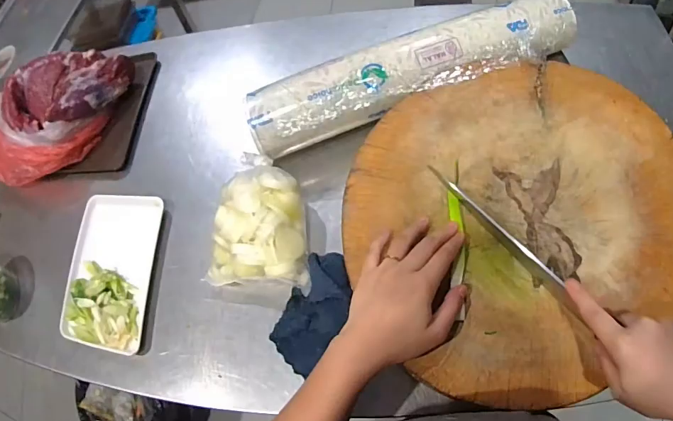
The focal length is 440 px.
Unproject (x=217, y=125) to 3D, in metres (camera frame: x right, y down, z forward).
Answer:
(-0.180, -0.122, 0.631)

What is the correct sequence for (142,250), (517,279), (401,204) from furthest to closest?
(142,250), (401,204), (517,279)

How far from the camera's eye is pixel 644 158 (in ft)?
1.260

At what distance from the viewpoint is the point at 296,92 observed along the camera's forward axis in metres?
0.503

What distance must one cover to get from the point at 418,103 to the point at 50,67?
0.585m

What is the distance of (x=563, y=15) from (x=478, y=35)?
0.435 feet

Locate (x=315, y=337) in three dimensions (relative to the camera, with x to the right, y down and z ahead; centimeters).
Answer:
(-2.5, 13.4, 44.9)

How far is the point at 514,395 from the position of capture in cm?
33.3

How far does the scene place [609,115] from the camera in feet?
1.353

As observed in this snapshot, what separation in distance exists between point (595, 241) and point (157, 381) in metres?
0.510

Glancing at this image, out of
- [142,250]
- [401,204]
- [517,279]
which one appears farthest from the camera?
[142,250]

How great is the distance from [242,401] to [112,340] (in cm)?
18.1

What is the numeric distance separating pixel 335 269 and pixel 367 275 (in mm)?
72

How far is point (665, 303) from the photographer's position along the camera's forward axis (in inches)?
12.72

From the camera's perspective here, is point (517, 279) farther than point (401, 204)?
No

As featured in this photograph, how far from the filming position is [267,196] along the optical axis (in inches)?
19.01

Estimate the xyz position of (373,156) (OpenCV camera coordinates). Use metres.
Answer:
(0.039, -0.057, 0.455)

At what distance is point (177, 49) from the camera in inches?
27.28

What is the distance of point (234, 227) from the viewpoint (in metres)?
0.481

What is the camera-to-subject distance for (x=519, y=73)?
1.516ft

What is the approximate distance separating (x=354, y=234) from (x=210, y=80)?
40.3 cm

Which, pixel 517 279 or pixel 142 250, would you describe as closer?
pixel 517 279
